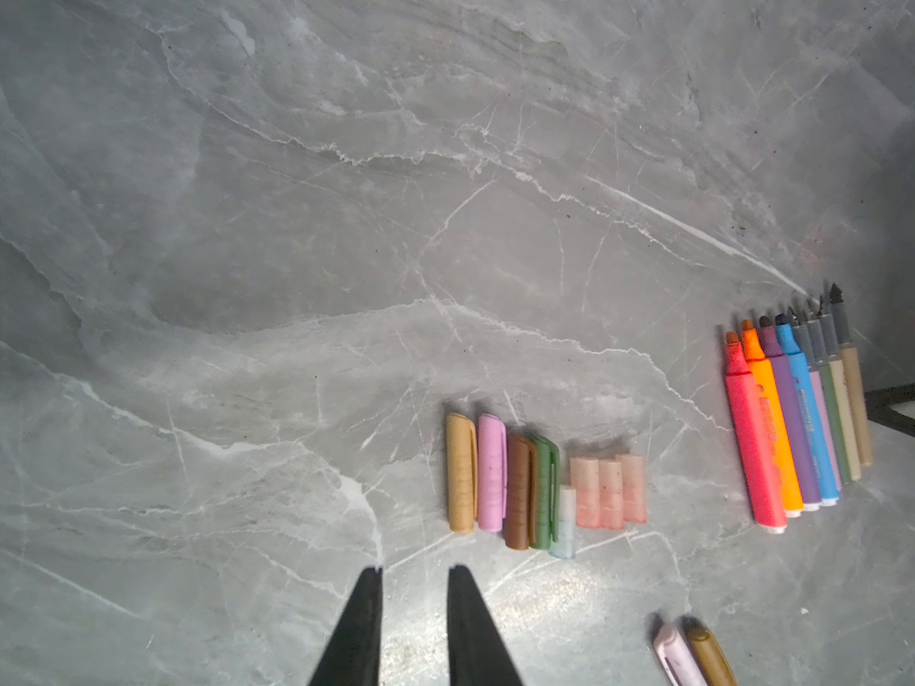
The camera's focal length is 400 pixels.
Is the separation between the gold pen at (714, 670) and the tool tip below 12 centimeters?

no

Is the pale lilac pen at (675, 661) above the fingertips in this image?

no

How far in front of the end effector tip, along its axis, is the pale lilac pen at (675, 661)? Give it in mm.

~76 millimeters

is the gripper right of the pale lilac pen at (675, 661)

no

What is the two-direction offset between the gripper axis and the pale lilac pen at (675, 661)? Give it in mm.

right: 156 millimeters, down: 169 millimeters

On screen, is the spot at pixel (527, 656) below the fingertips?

yes

